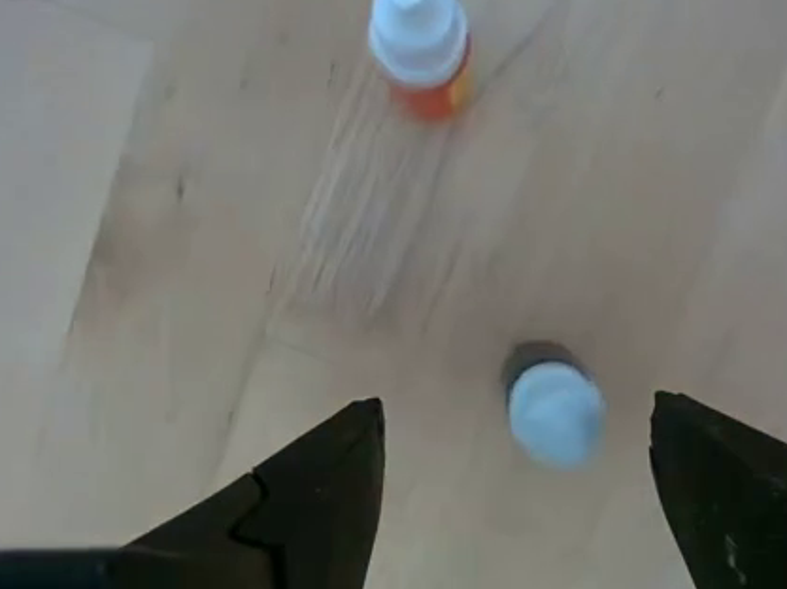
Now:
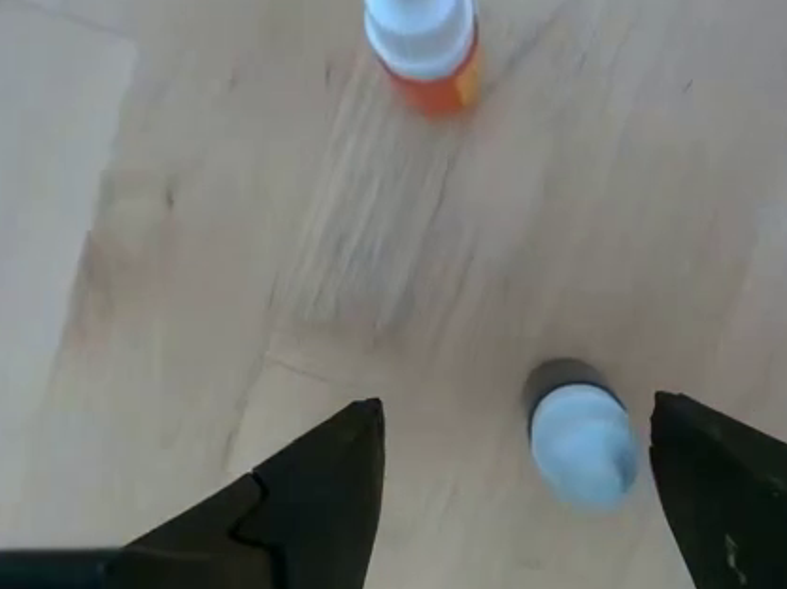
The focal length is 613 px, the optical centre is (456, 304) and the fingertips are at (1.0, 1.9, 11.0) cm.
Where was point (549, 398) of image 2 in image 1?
[526, 374]
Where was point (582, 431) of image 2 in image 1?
[554, 400]
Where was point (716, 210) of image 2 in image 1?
[678, 208]
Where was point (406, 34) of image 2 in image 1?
[406, 49]
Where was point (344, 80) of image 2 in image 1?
[343, 81]
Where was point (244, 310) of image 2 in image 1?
[247, 294]
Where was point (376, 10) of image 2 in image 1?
[380, 24]
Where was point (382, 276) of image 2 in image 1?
[376, 262]
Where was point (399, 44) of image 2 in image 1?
[398, 57]
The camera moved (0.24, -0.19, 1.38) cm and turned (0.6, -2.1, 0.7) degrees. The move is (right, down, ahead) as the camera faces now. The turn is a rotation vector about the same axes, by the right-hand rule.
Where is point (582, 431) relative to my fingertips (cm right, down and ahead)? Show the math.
Match in image 1: (554, 400)
Lens distortion: small
Without the rotation = (554, 400) rotated by (-0.6, 2.1, -0.7) degrees = (579, 406)
Shift in y = 406 - 431 = -25 px
Pixels from centre = 406 - 304 = 102 px
Depth = (focal length * move down - pixels from centre * move ahead) / shift = (613 * (-0.19) - 102 * 1.38) / (-25) = (-116.47 - 140.76) / (-25) = -257.23 / (-25) = 10.3 cm
Right of the camera = (x - centre x) * depth / focal length = (582 - 456) * 10.3 / 613 = 2.1 cm
Down from the camera = (y - centre y) * depth / focal length = (431 - 304) * 10.3 / 613 = 2.1 cm
From the fingertips = (right, down, depth) - fingertips = (2.1, 2.1, 10.3) - (1.0, 1.9, 11.0) = (1.1, 0.2, -0.7) cm
Between the fingers? yes
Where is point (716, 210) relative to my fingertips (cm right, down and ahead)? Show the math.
Match in image 1: (678, 208)
Lens distortion: small
Without the rotation = (678, 208) rotated by (-0.6, 2.1, -0.7) degrees = (702, 210)
Shift in x = 702 - 716 = -14 px
Pixels from centre = 702 - 456 = 246 px
Depth = (focal length * move right - pixels from centre * move ahead) / shift = (613 * 0.24 - 246 * 1.38) / (-14) = (147.12 - 339.48) / (-14) = -192.36 / (-14) = 13.7 cm
Right of the camera = (x - centre x) * depth / focal length = (716 - 456) * 13.7 / 613 = 5.8 cm
Down from the camera = (y - centre y) * depth / focal length = (210 - 304) * 13.7 / 613 = -2.1 cm
From the fingertips = (right, down, depth) - fingertips = (5.8, -2.1, 13.7) - (1.0, 1.9, 11.0) = (4.8, -4.0, 2.7) cm
Between the fingers? no
